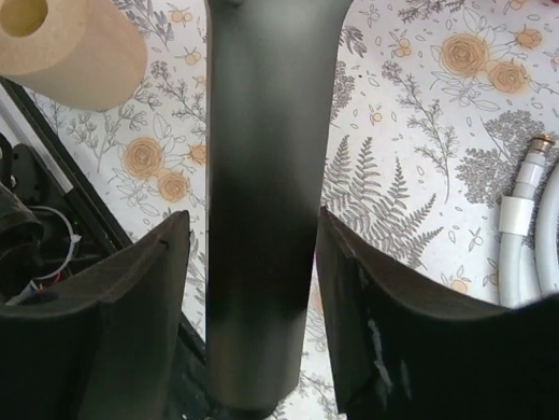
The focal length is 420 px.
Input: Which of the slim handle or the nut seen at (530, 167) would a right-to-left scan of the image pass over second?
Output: the slim handle
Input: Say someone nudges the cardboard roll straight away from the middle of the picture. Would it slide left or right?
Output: left
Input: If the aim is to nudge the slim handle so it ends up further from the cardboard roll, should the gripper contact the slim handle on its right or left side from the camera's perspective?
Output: left
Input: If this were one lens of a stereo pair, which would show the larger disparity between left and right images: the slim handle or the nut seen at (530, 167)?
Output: the slim handle
